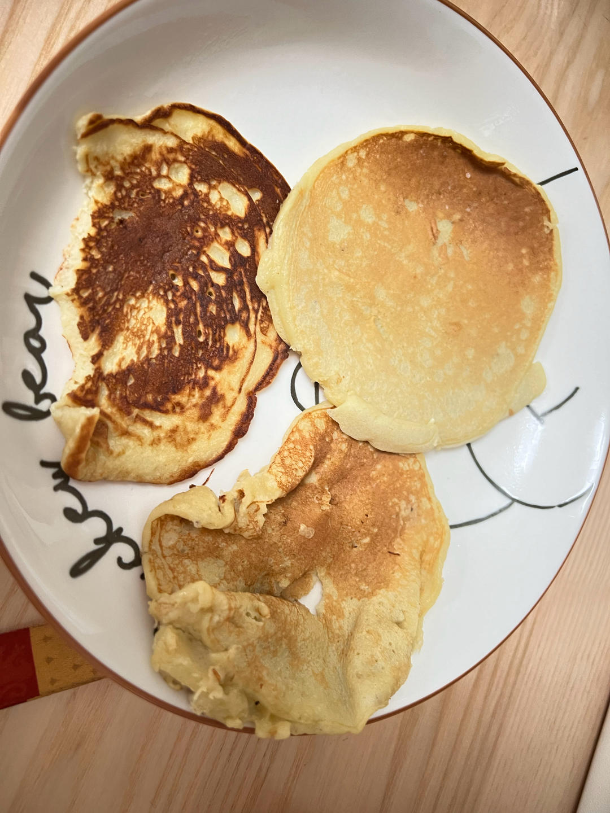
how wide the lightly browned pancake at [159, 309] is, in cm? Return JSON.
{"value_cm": 7.0}
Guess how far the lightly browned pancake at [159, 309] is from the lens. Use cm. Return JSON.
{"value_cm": 21.7}
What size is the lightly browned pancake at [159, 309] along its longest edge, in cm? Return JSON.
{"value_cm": 11.8}
